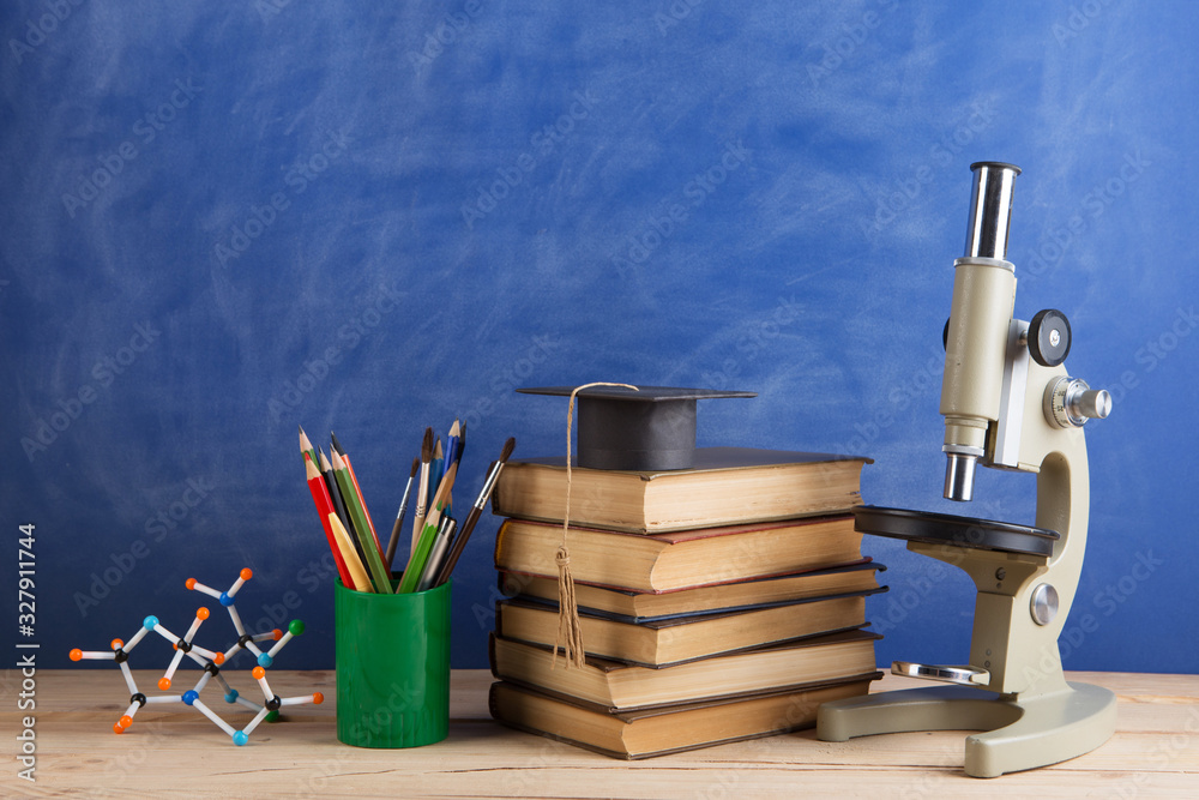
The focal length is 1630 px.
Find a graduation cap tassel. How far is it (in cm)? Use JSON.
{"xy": [562, 560], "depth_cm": 89.2}
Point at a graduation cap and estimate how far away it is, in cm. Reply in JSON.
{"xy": [637, 425], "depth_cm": 88.7}
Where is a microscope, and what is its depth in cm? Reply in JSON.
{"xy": [999, 555], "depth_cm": 90.9}
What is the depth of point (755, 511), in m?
0.914
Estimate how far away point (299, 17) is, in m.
1.063
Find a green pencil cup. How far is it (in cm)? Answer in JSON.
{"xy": [392, 667], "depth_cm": 88.1}
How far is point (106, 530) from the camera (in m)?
1.068
